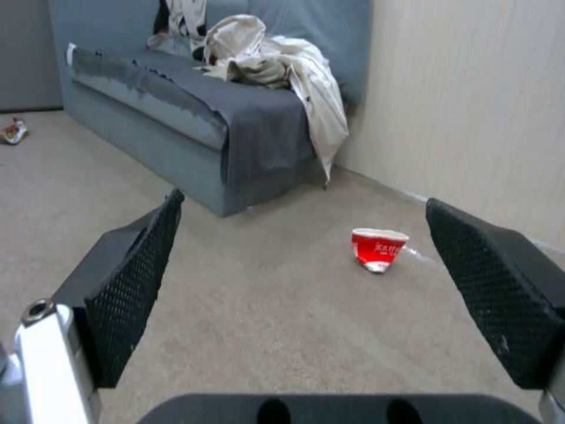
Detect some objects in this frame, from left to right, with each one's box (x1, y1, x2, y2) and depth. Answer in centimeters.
gray sofa: [49, 0, 371, 216]; 77.8 cm
dark gray cloth: [72, 48, 314, 185]; 88.7 cm
red paper cup: [351, 228, 409, 273]; 77.0 cm

